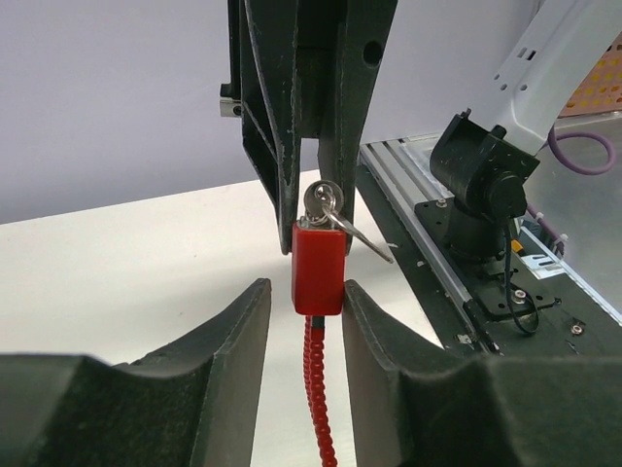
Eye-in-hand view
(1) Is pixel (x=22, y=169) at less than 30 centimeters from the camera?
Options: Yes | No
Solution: No
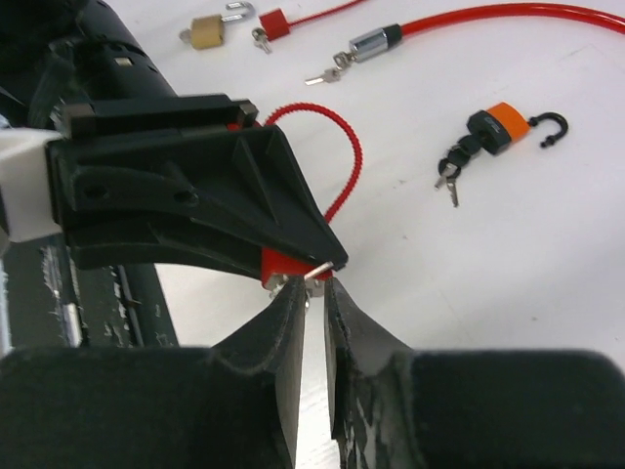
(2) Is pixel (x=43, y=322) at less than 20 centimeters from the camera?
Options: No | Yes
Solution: No
